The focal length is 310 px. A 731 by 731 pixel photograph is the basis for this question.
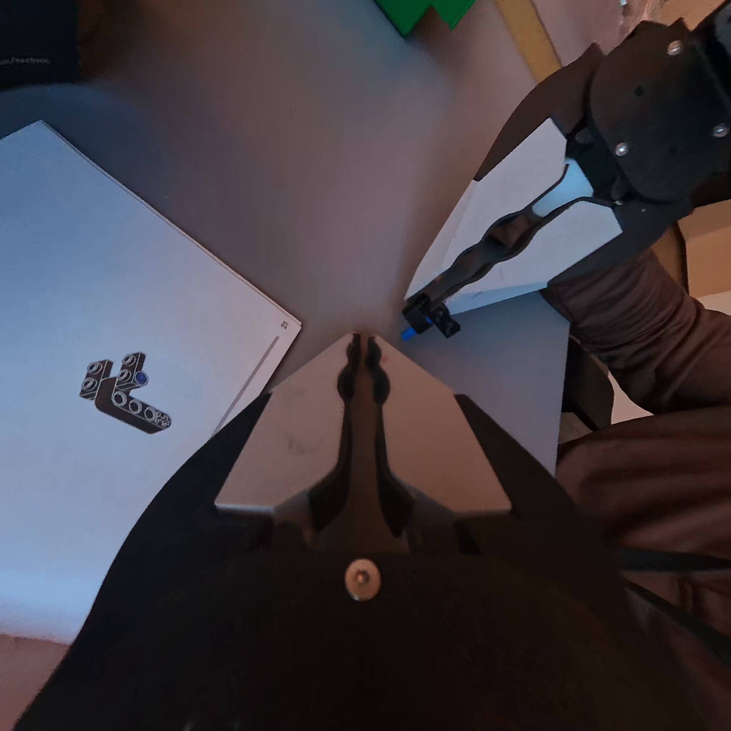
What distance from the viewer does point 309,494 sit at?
0.067 meters

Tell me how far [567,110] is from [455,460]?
0.167m

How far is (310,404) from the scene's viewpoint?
9.1 cm

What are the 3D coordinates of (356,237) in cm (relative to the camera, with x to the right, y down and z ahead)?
(-0.5, -6.9, 16.5)

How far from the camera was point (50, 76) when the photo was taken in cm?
9.6

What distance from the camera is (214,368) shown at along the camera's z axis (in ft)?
0.374

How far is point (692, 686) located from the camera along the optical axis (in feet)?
0.662

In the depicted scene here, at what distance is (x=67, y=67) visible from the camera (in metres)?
0.096

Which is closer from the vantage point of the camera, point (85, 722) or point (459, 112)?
point (85, 722)

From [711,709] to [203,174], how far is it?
0.412 meters

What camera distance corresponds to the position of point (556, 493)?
0.067 metres

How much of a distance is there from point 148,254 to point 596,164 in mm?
200

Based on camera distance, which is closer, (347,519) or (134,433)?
(134,433)

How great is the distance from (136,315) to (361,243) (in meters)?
0.110

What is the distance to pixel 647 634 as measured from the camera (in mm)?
227

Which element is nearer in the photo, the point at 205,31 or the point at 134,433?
the point at 134,433

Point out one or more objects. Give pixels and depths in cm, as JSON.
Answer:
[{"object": "grey table", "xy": [316, 177], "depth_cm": 15.5}, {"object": "open instruction booklet", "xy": [118, 276], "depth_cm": 10.1}]

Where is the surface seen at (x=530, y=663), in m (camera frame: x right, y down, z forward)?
(0.022, 0.040, 0.041)
